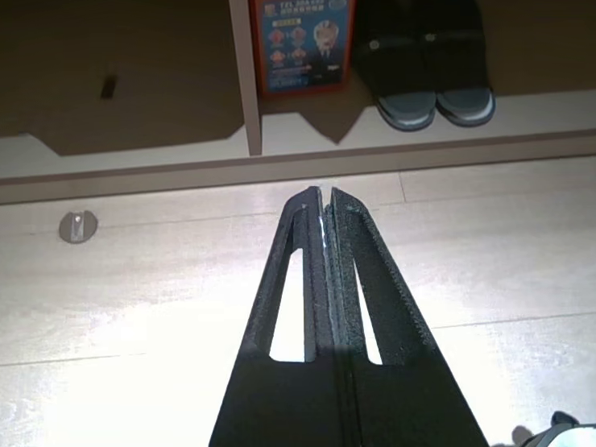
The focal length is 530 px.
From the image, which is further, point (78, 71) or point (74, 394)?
point (78, 71)

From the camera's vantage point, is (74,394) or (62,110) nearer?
(74,394)

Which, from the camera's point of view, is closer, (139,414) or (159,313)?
(139,414)

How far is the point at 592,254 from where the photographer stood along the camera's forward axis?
30.52 inches

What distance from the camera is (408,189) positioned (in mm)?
819

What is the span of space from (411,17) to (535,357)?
1.769 feet

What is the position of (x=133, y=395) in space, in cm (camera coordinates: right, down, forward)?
(-21.7, 22.6, 67.9)

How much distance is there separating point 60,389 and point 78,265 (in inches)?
6.97

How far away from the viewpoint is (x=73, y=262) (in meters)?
0.76

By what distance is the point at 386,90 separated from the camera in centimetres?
77.1

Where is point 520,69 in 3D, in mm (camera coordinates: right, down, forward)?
(346, -240, 832)

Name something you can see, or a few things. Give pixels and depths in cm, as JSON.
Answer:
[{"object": "red box", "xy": [305, 30], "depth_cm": 69.2}, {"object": "shoe shelf", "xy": [565, 113], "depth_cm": 79.6}]

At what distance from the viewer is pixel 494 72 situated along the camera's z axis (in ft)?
2.72

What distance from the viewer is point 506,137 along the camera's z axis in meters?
0.78

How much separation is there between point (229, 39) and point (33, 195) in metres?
0.39

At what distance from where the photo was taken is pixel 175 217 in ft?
2.60

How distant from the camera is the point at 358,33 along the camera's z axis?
809mm

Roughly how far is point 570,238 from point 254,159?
1.576ft
